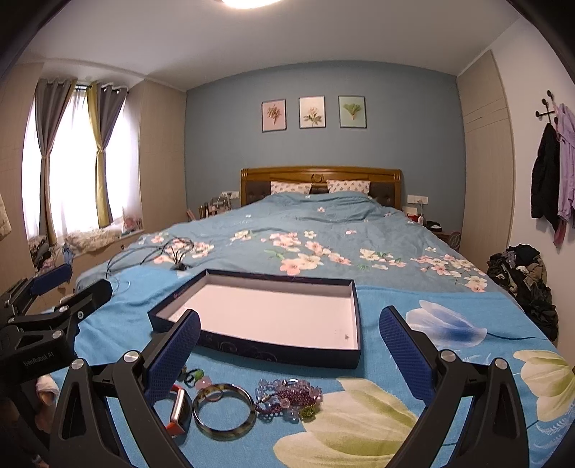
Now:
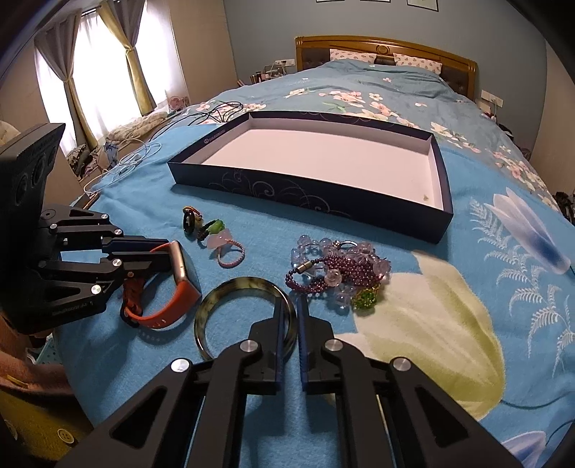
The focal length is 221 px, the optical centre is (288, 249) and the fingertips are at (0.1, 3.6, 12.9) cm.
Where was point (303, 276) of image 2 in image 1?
[265, 404]
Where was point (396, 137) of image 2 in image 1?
[325, 288]
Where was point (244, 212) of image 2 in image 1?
[216, 363]
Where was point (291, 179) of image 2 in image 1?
[249, 342]
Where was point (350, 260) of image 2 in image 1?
[294, 392]
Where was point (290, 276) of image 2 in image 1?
[257, 405]
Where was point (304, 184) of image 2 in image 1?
[258, 345]
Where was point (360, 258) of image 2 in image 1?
[300, 389]
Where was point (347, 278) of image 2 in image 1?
[294, 402]
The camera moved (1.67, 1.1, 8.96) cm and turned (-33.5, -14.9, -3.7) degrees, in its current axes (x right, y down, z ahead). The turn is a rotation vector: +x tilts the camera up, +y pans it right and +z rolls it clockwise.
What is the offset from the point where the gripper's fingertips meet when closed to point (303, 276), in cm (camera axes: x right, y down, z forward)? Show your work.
Match in image 1: (265, 404)
Lens distortion: too large to triangulate
Depth ≈ 14.3 cm
Right of the camera = (x − centre x) × depth ÷ focal length = (303 − 288) × 14.3 ÷ 221 = 1.0 cm
Down from the camera = (y − centre y) × depth ÷ focal length = (276 − 249) × 14.3 ÷ 221 = 1.7 cm
From the fingertips = (right, down, depth) − fingertips = (1.0, 1.7, 14.3) − (0.1, 3.6, 12.9) = (0.9, -1.9, 1.4) cm
Would closing now pinch that exact spot? no
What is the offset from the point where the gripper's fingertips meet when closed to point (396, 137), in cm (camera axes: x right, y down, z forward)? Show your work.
Match in image 1: (325, 288)
Lens distortion: too large to triangulate
Depth ≈ 24.9 cm
Right of the camera ≈ 14.8 cm
Down from the camera ≈ -15.3 cm
From the fingertips = (right, down, depth) − fingertips = (14.8, -15.3, 24.9) − (0.1, 3.6, 12.9) = (14.7, -18.9, 12.0) cm
Would closing now pinch that exact spot? no
